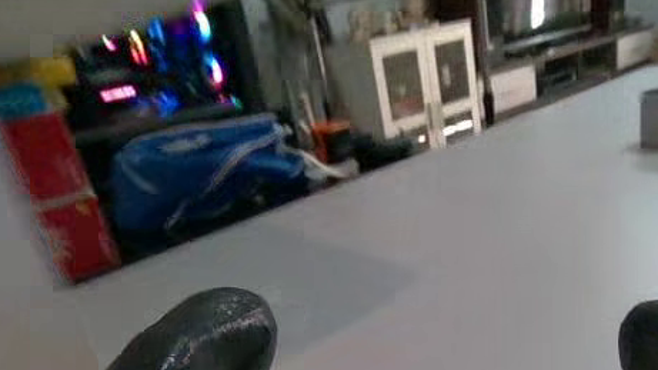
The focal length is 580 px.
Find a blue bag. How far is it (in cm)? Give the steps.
Location: (187, 173)
Endpoints: (112, 193), (285, 150)
Size in pixels = sqrt((285 - 112)**2 + (193 - 150)**2) = 178 px
Physical size ~ 27.6 cm
Depth = focal length * physical size / size in pixels = 580 * 27.6 / 178 = 89.9 cm
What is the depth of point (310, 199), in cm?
90.4
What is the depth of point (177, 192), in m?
0.870
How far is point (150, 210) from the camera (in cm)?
87.1
